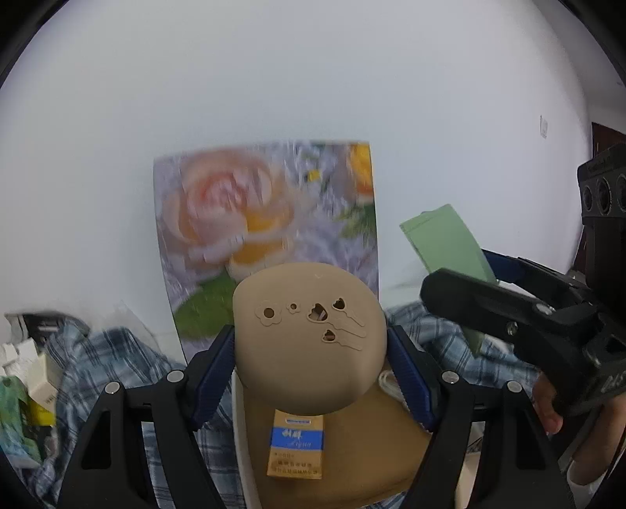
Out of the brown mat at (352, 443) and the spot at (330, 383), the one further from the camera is the brown mat at (352, 443).
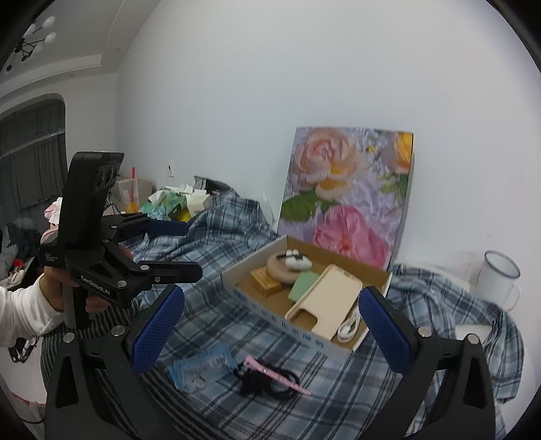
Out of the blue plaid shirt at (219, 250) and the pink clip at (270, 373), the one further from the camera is the blue plaid shirt.
